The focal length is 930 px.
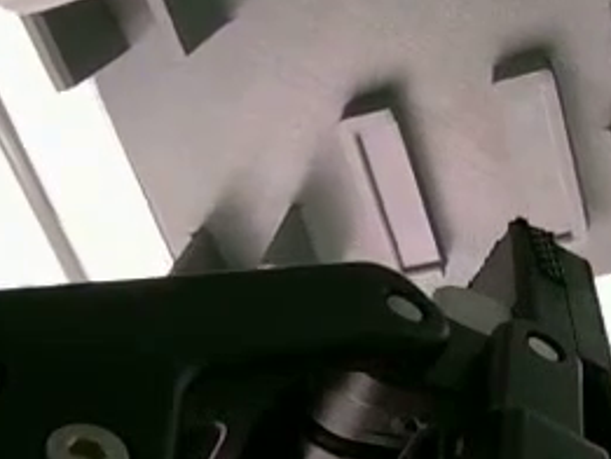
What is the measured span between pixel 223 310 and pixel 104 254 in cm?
24.2

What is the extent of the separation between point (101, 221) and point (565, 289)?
216 millimetres

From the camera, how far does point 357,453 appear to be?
10.9 centimetres

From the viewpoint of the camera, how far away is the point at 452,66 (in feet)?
0.911

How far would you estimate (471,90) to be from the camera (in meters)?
0.279

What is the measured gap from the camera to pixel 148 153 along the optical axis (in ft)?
1.018

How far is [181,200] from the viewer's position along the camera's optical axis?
0.315 metres

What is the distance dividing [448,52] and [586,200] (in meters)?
0.062

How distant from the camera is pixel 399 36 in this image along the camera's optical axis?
27.8 cm

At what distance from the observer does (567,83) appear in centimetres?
27.2

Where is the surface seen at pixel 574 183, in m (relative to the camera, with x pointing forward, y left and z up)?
(0.273, -0.081, 0.014)

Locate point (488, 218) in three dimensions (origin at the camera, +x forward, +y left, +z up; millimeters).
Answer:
(295, -58, 4)

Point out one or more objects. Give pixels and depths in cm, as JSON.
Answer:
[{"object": "fixture", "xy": [429, 1], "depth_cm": 27.1}]

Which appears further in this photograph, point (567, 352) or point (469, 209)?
point (469, 209)

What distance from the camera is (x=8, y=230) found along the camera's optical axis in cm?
33.9

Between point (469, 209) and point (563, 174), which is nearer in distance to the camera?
point (563, 174)

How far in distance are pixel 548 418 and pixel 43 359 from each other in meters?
0.054

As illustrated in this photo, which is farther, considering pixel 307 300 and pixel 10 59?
pixel 10 59
